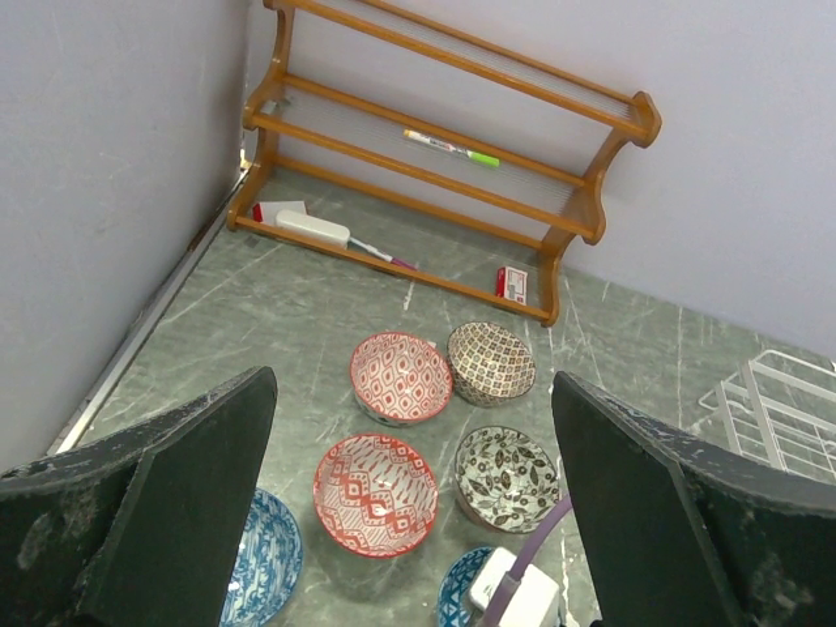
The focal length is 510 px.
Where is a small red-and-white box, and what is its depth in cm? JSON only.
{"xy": [512, 281], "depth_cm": 78.9}
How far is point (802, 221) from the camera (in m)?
0.785
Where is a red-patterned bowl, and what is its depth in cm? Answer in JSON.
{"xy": [401, 379], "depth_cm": 61.7}
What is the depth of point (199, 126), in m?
0.607
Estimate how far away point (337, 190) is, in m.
0.833
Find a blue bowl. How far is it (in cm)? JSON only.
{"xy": [268, 564], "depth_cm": 44.3}
